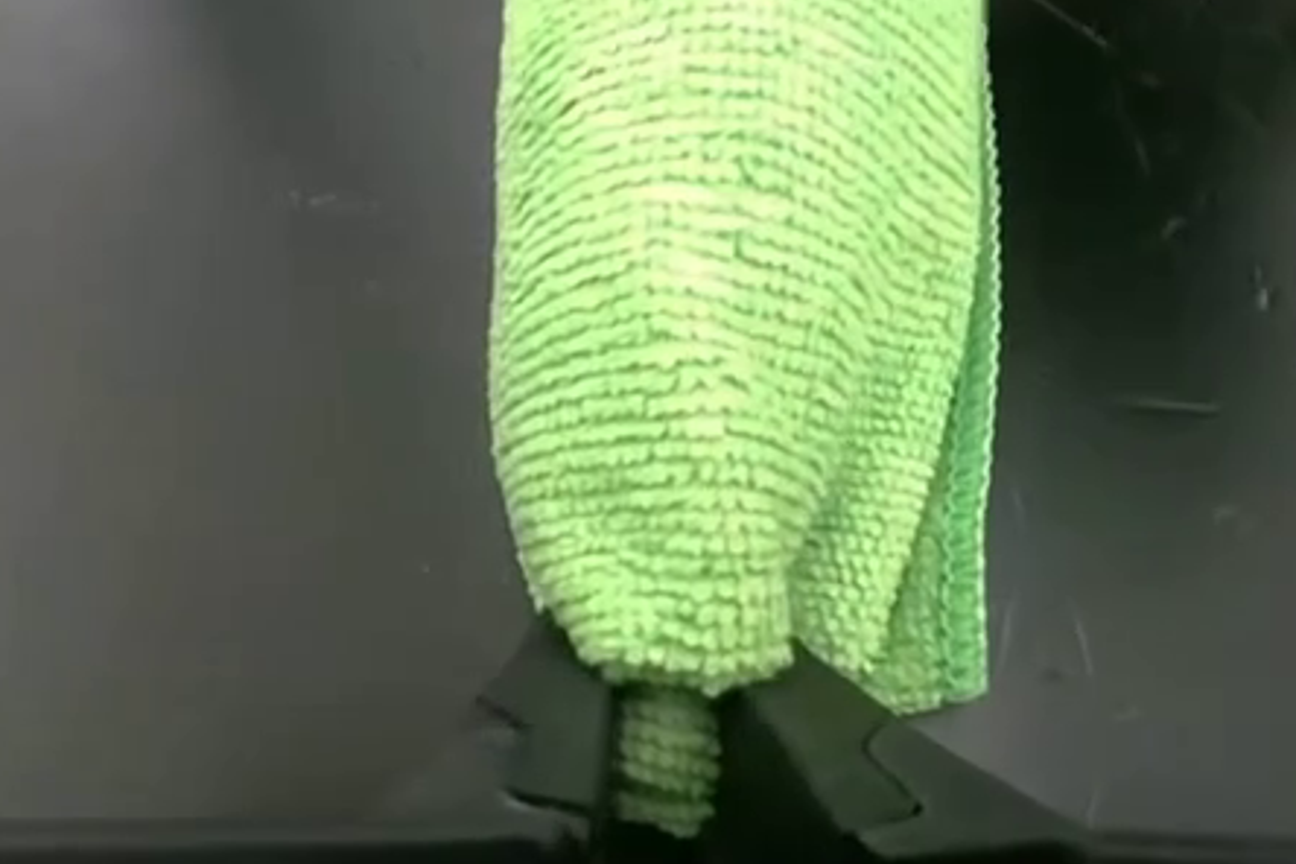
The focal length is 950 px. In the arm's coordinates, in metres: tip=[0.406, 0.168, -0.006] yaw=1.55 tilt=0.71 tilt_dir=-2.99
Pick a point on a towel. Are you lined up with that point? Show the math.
Towel: at (760, 310)
Spot straight below the gripper: (667, 620)
Gap right in the picture ≈ 0.010 m
Gap up in the picture ≈ 0.024 m
Picture right, in the arm's axes = (cos(yaw), sin(yaw)) = (cos(1.55), sin(1.55)) = (0.021, 1.000)
Picture up, in the arm's axes = (-sin(yaw), cos(yaw)) = (-1.000, 0.021)
Move = gap right × picture right + gap up × picture up = 0.010 × (0.021, 1.000) + 0.024 × (-1.000, 0.021) = (-0.024, 0.011) m
Target = tip + move = (0.406, 0.168) + (-0.024, 0.011) = (0.382, 0.179) m
Length of the move = √((-0.024)² + 0.011²) = 0.026 m
Lined up (within 0.02 m)? 0.026 ≥ 0.02, so no
